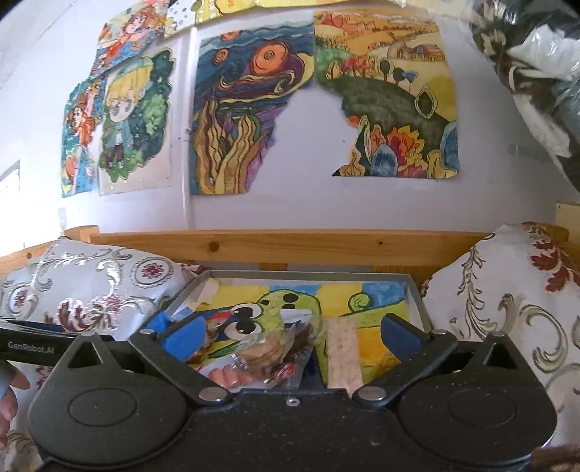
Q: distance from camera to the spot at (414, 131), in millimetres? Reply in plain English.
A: From the lens, the spot at (414, 131) is about 420 mm away.
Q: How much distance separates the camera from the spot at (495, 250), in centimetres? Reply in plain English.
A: The camera is separated from the spot at (495, 250) by 27.4 cm.
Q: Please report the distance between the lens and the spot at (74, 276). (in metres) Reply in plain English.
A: From the viewpoint of this photo, the spot at (74, 276) is 0.341 m away.
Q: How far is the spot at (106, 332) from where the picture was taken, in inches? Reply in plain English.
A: From the viewpoint of this photo, the spot at (106, 332) is 11.7 in away.
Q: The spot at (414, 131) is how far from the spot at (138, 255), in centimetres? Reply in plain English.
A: The estimated distance from the spot at (414, 131) to the spot at (138, 255) is 53.8 cm.
